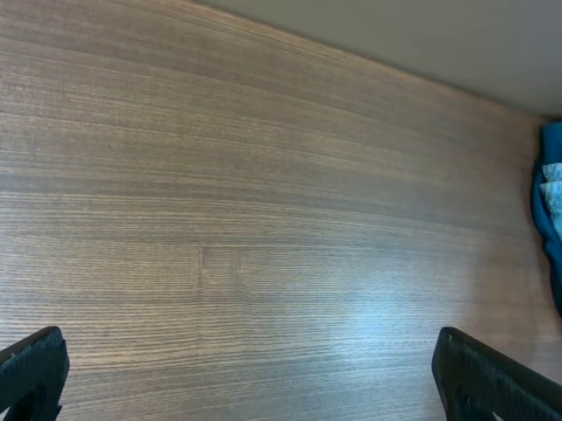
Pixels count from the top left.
Prompt: Which is nearer in depth, the surface at (x=447, y=248) or the surface at (x=368, y=315)?
Response: The surface at (x=368, y=315).

Prompt: Straight-line distance, the surface at (x=77, y=380) to the surface at (x=108, y=315)? I need it in metres.
Response: Approximately 0.05 meters.

Prompt: Quick one: depth of the surface at (x=108, y=315)? I need it in metres.
Response: Approximately 0.29 meters.

Prompt: Estimate the distance from the camera to the surface at (x=515, y=280). I need it in metres.
Response: Approximately 0.55 meters.

Prompt: Please report the distance between the lens and the surface at (x=77, y=380). I need it in metres.
Response: Approximately 0.27 meters.

